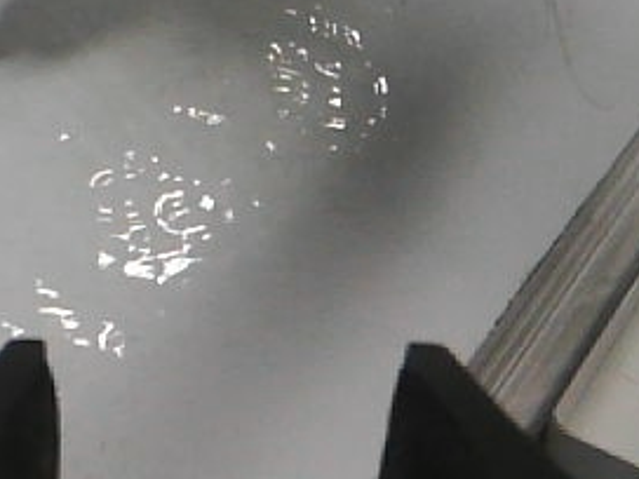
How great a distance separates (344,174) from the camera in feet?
0.86

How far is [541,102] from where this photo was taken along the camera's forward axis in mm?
311

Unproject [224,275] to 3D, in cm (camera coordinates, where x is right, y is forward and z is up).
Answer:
(-1.9, 23.5, -0.7)

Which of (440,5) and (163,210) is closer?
(163,210)

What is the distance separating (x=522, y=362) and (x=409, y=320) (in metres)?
0.03

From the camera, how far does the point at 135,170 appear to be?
0.754 feet

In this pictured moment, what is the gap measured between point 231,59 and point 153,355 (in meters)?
0.07

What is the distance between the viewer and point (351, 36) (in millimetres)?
277

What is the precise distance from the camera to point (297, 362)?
0.787 feet

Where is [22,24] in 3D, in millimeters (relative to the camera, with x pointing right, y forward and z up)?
(-59, 224, 42)

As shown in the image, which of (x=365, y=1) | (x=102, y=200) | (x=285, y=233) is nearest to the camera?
(x=102, y=200)

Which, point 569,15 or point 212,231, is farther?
point 569,15

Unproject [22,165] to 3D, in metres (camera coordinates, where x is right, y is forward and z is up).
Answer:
(-0.056, 0.215, 0.014)

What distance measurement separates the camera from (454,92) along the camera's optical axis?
0.958ft

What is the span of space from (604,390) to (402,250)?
243 millimetres

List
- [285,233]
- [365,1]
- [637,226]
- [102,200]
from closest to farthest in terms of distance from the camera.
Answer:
1. [102,200]
2. [285,233]
3. [365,1]
4. [637,226]

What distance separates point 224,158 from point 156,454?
0.207 feet

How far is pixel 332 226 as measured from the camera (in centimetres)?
25.6

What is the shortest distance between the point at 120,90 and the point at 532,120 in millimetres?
120

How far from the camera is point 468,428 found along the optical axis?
0.10 m

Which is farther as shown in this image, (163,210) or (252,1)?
(252,1)

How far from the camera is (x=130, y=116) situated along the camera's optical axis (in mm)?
233

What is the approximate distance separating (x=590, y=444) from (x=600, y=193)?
15.5 cm
